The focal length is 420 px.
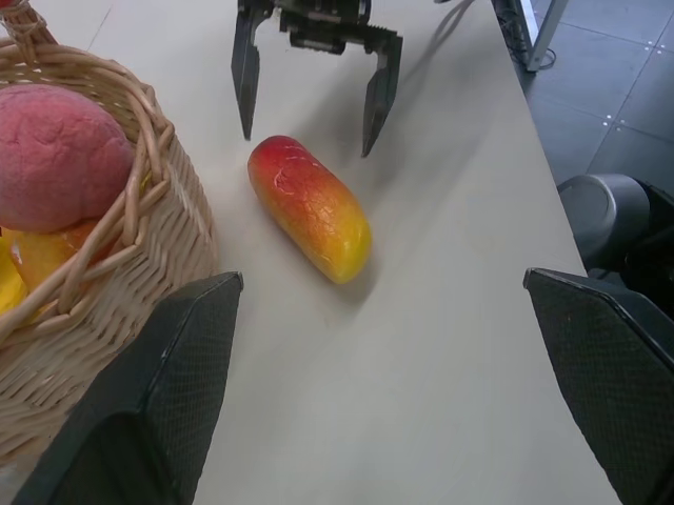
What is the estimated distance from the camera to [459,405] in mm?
212

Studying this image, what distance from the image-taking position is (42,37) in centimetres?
20.0

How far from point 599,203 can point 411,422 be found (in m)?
0.311

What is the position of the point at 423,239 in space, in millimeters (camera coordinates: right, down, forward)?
(56, -10, 267)

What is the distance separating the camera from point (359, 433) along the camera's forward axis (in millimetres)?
208

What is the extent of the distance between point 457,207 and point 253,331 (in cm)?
15.4

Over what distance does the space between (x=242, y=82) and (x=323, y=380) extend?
0.606 ft

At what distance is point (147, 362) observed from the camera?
0.202 feet

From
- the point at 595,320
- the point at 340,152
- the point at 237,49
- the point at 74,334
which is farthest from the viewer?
the point at 340,152

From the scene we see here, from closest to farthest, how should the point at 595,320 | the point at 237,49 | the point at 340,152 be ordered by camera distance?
the point at 595,320 < the point at 237,49 < the point at 340,152

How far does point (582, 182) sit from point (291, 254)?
1.050 ft

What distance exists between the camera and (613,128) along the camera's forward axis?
1193 mm

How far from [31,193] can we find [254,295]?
0.125m

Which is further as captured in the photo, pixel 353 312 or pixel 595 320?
pixel 353 312

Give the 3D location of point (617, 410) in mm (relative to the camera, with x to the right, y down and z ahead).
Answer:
(47, 26, 69)

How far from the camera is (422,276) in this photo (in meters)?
0.253

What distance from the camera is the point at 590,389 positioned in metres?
0.077

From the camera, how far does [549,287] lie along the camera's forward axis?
92 millimetres

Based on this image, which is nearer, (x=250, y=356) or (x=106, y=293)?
(x=106, y=293)

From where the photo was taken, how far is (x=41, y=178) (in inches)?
6.37

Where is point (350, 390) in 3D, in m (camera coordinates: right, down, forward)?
(0.007, 0.072, 0.220)

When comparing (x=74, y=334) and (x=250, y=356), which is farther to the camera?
(x=250, y=356)

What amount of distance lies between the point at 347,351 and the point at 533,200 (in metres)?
0.162
